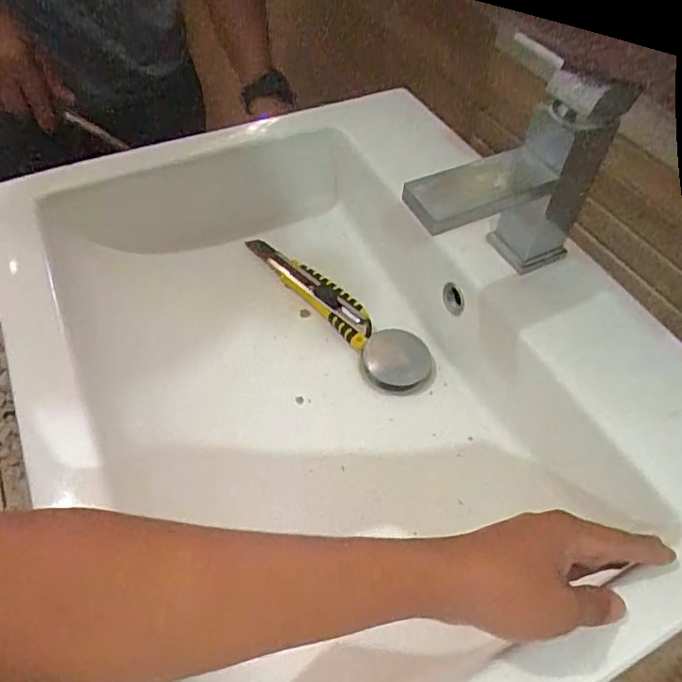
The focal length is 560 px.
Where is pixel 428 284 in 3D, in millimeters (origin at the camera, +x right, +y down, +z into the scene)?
(86, -56, 544)

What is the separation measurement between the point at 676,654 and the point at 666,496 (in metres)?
0.172

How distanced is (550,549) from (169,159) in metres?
0.502

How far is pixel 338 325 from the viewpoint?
56.1cm

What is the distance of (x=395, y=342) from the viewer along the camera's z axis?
55.4cm

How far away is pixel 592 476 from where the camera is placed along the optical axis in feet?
1.336

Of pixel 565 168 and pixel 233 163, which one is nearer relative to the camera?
pixel 565 168

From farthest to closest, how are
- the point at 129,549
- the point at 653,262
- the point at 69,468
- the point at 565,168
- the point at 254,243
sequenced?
the point at 254,243 → the point at 653,262 → the point at 565,168 → the point at 69,468 → the point at 129,549

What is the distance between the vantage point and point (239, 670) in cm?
30.5

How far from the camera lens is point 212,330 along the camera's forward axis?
55.4cm

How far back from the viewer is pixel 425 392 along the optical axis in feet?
1.734

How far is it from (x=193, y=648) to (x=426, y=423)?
0.982ft

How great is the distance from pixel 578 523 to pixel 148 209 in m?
0.551

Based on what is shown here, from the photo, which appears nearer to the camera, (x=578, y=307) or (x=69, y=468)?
(x=69, y=468)

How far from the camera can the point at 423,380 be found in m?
0.530

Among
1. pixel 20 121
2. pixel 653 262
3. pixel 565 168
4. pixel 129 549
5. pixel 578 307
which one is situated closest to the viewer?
pixel 129 549

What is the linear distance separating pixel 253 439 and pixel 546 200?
0.303 metres

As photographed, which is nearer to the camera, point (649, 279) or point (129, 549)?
point (129, 549)

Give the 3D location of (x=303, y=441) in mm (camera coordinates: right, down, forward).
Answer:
(-32, 86, 479)

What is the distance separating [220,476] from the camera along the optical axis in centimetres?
43.6

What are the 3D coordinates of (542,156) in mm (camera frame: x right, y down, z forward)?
(147, -134, 405)

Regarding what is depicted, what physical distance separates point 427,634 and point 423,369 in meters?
0.233

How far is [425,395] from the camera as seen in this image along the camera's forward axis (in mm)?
528
